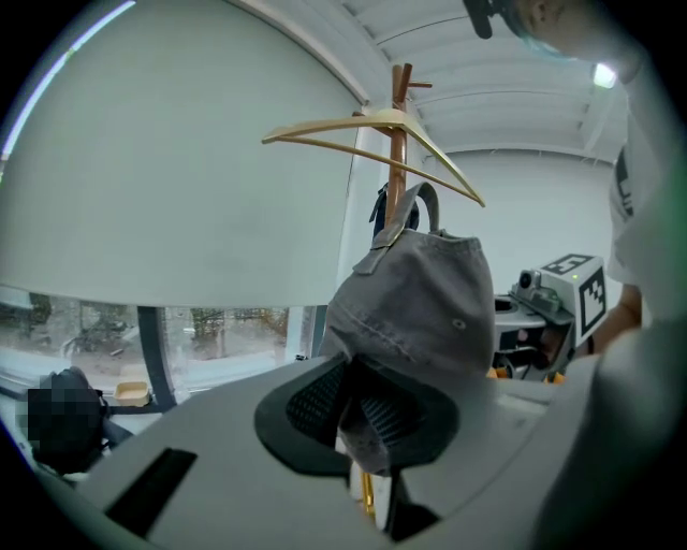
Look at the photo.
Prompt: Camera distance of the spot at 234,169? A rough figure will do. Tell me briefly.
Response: It's about 50 cm away.

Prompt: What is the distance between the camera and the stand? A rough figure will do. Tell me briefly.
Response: 26 cm.

